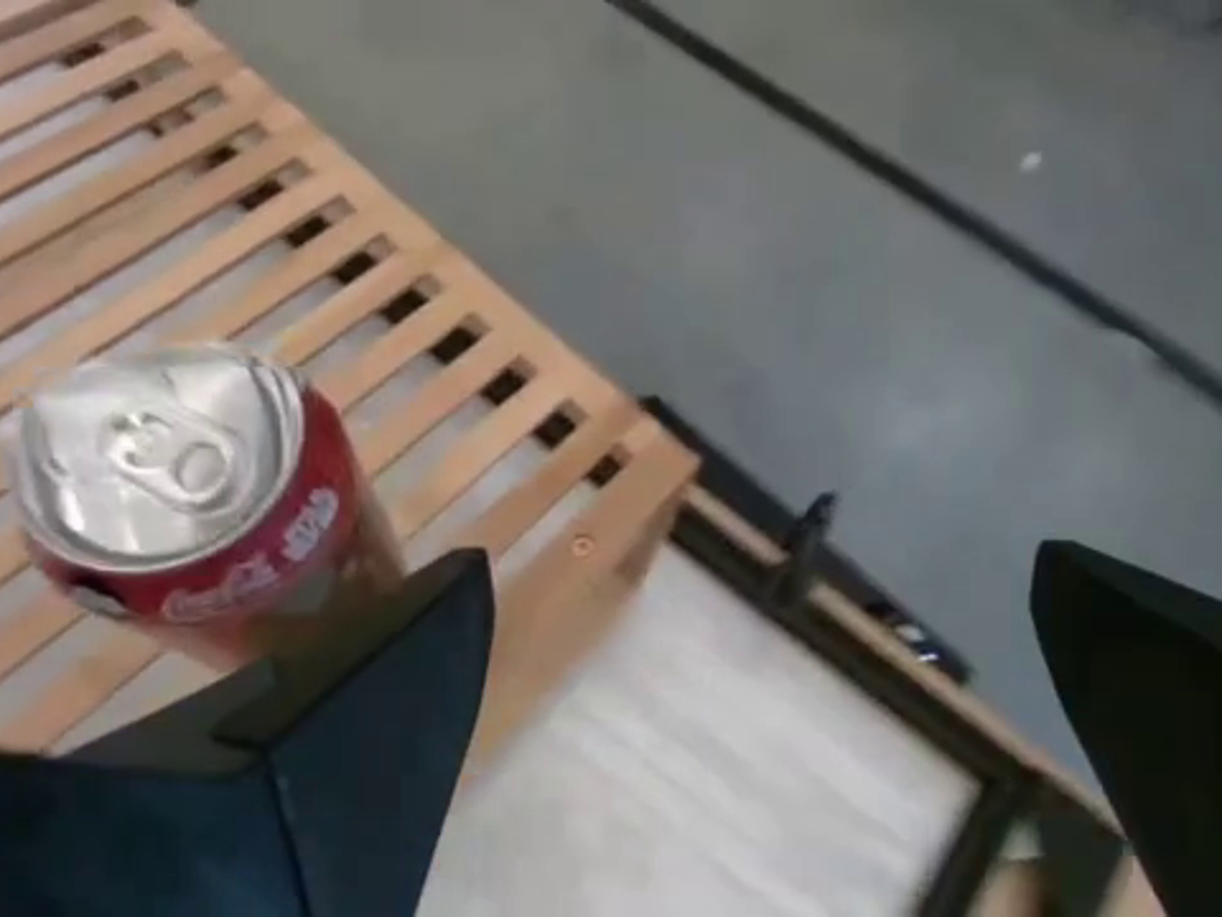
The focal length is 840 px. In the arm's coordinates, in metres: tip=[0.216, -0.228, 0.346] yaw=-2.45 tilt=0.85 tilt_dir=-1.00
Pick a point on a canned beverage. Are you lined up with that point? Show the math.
Canned beverage: pixel (207, 533)
Where the gripper would land if lowered straight down: (611, 815)
Gap right in the image ≈ -0.096 m
Gap up in the image ≈ 0.026 m
Image right, in the arm's axes = (cos(yaw), sin(yaw)) = (cos(-2.45), sin(-2.45)) = (-0.770, -0.638)
Image up, in the arm's axes = (-sin(yaw), cos(yaw)) = (0.638, -0.770)
Move = gap right · image right + gap up · image up = -0.096 · (-0.770, -0.638) + 0.026 · (0.638, -0.770) = (0.091, 0.041) m
Target = tip + move = (0.216, -0.228) + (0.091, 0.041) = (0.307, -0.187) m
Length of the move = √(0.091² + 0.041²) = 0.100 m
Lined up (within 0.02 m)? 0.100 ≥ 0.02, so no
